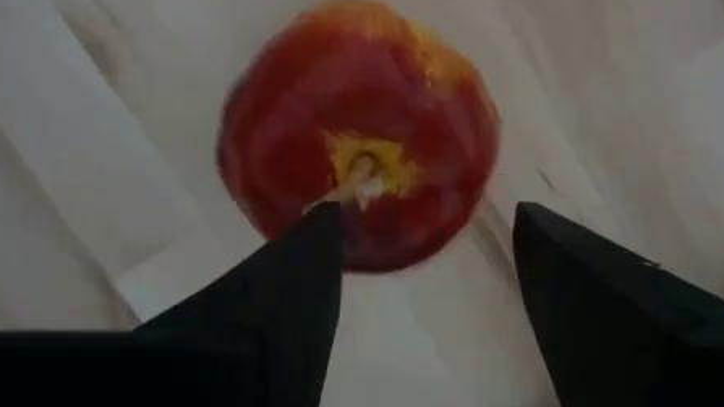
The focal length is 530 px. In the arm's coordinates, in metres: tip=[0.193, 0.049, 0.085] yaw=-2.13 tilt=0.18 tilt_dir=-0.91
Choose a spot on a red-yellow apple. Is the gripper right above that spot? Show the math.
Red-yellow apple: pixel (357, 130)
Spot straight below the gripper: (423, 194)
Offset right in the picture ≈ -0.016 m
Offset up in the picture ≈ 0.016 m
Picture right, in the arm's axes = (cos(yaw), sin(yaw)) = (cos(-2.13), sin(-2.13)) = (-0.531, -0.848)
Picture up, in the arm's axes = (-sin(yaw), cos(yaw)) = (0.848, -0.531)
Move = offset right · picture right + offset up · picture up = -0.016 · (-0.531, -0.848) + 0.016 · (0.848, -0.531) = (0.022, 0.005) m
Goal = tip + move = (0.193, 0.049) + (0.022, 0.005) = (0.215, 0.054) m
Distance to move = √(0.022² + 0.005²) = 0.023 m
Lined up (within 0.02 m)? 0.023 ≥ 0.02, so no
